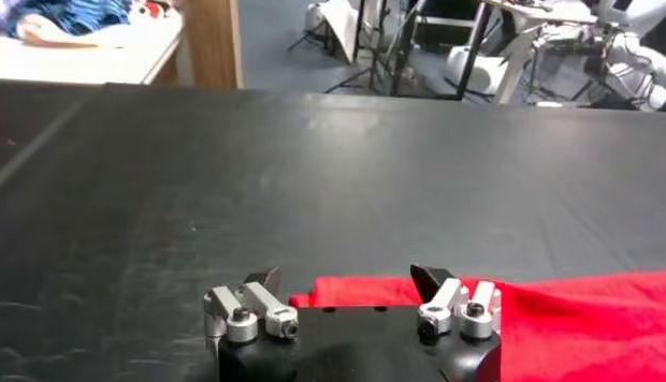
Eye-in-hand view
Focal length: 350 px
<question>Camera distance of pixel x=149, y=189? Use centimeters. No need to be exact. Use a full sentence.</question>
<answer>Pixel x=149, y=189 appears at a camera distance of 34 cm.</answer>
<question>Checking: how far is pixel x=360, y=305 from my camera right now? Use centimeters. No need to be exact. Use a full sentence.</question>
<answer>Relative to the camera, pixel x=360, y=305 sits at a depth of 26 cm.</answer>
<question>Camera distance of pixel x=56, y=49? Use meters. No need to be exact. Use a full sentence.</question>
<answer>The distance from the camera to pixel x=56, y=49 is 0.59 m.</answer>
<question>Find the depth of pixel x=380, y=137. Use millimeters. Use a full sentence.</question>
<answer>The range from the camera to pixel x=380, y=137 is 469 mm.</answer>
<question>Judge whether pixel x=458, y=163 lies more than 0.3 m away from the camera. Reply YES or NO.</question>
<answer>YES</answer>
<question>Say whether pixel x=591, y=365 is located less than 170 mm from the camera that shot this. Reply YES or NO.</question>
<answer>NO</answer>
